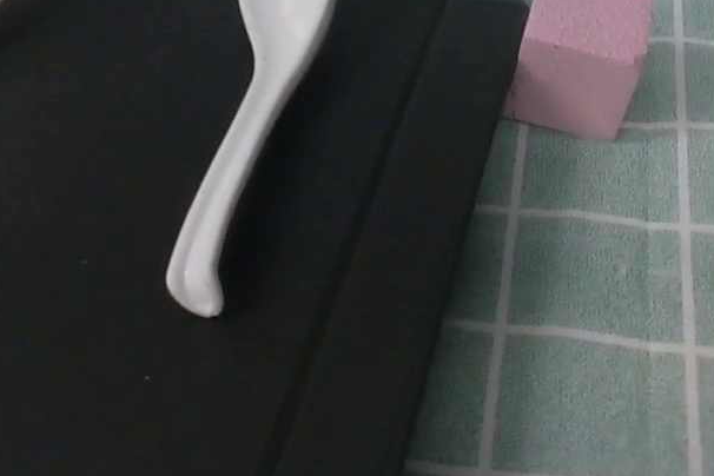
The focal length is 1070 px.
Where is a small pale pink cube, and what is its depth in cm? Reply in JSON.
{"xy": [584, 41], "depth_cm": 29.0}
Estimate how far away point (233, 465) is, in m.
0.247
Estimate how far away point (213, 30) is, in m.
0.362
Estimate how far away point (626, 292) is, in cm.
27.6
